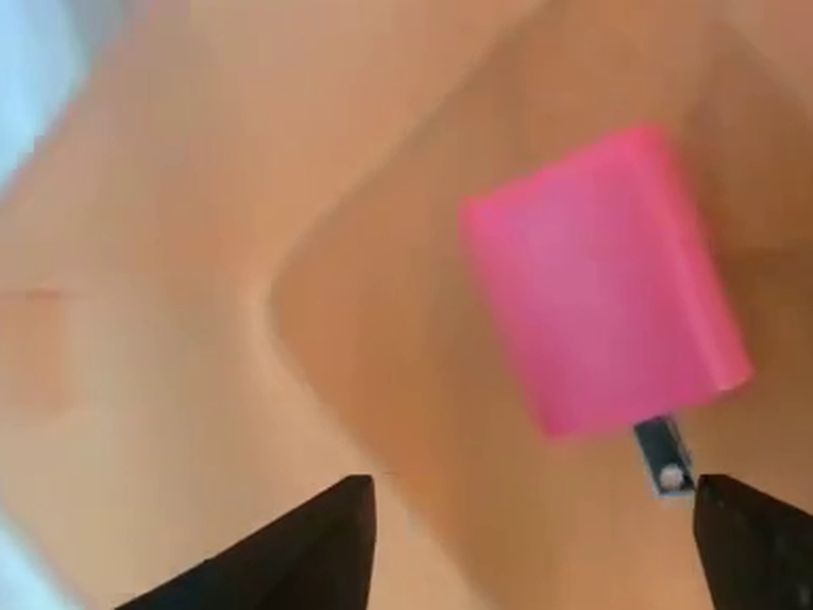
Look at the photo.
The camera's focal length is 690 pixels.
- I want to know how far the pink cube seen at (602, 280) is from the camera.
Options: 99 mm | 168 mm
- 99 mm
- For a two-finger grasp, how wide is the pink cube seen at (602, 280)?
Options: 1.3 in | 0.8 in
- 1.3 in
